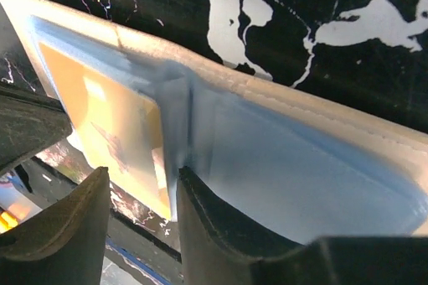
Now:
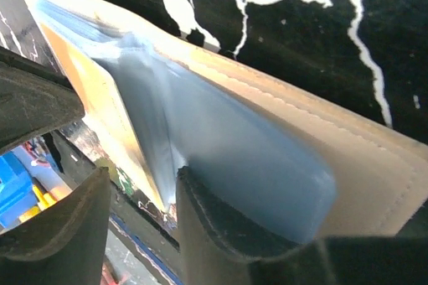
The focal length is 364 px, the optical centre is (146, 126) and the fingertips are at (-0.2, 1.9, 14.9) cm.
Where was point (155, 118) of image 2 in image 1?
[188, 139]
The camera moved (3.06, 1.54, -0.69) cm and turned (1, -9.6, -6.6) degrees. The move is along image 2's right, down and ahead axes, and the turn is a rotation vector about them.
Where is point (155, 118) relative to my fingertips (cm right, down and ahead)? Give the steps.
In image 1: (188, 139)
Lens distortion: small
Without the rotation = (188, 139) rotated by (-1, 9.6, 6.6) degrees = (249, 154)
Disparity in x = 249 - 155 = 94 px
Pixels from centre = 249 - 146 = 103 px
Depth = (focal length * move right - pixels from centre * move ahead) / disparity = (364 * 3.06 - 103 * (-0.69)) / 94 = (1113.84 - (-71.07)) / 94 = 1184.91 / 94 = 12.6 cm
Right of the camera = (x - centre x) * depth / focal length = (155 - 146) * 12.6 / 364 = 0.3 cm
Down from the camera = (y - centre y) * depth / focal length = (118 - 126) * 12.6 / 364 = -0.3 cm
Offset = (right, down, depth) - fingertips = (0.3, -0.3, 12.6) - (-0.2, 1.9, 14.9) = (0.5, -2.2, -2.3) cm
Is that point where the fingertips would close? no
